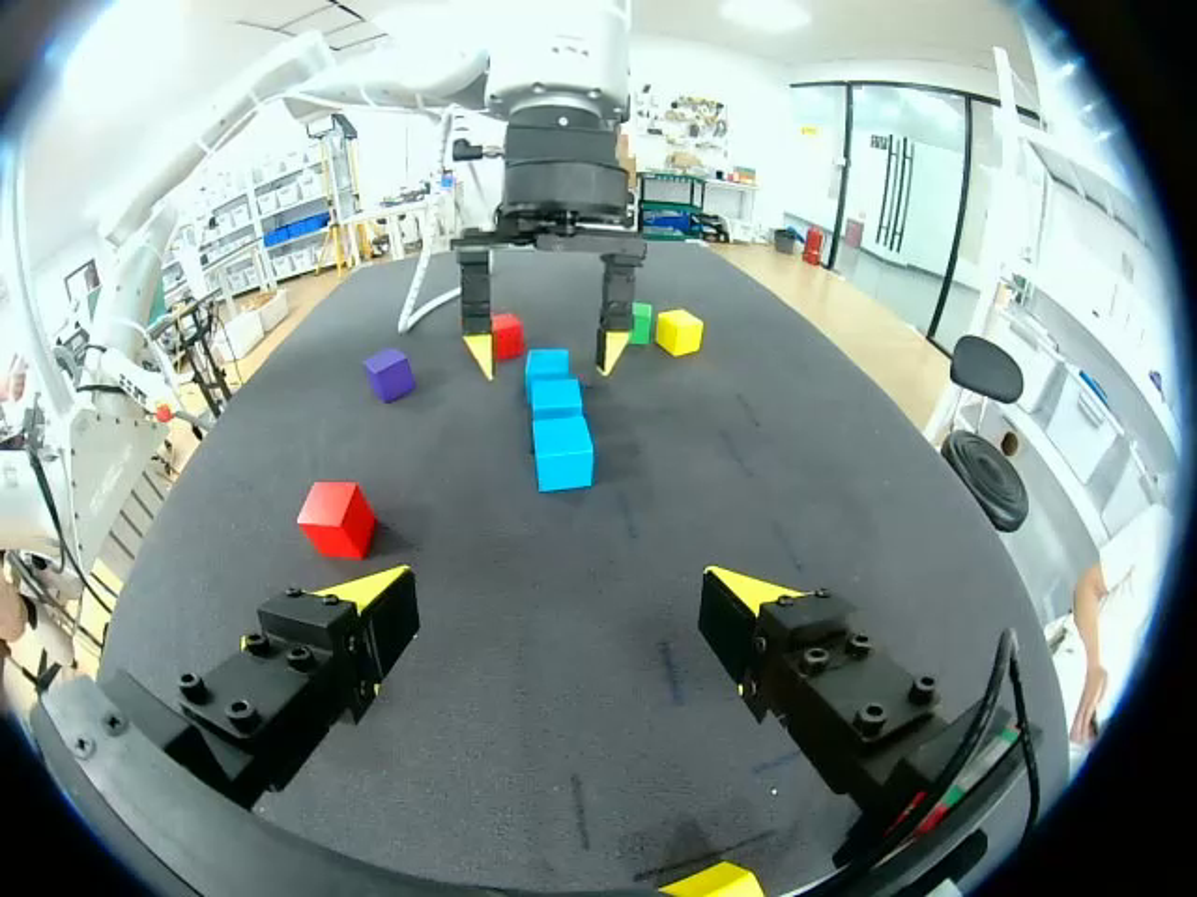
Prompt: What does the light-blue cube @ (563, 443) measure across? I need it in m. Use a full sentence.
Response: A grasp on the light-blue cube @ (563, 443) requires a jaw opening of about 0.030 m.

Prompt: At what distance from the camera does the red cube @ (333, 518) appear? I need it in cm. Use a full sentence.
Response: Measured from the camera, the red cube @ (333, 518) is 16.8 cm away.

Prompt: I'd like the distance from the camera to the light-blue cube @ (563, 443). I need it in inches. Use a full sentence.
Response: Measured from the camera, the light-blue cube @ (563, 443) is 8.4 in away.

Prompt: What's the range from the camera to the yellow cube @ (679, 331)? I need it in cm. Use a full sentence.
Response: Relative to the camera, the yellow cube @ (679, 331) sits at a depth of 32.9 cm.

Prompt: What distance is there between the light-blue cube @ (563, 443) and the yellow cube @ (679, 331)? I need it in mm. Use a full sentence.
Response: The light-blue cube @ (563, 443) and the yellow cube @ (679, 331) sit about 179 mm from each other.

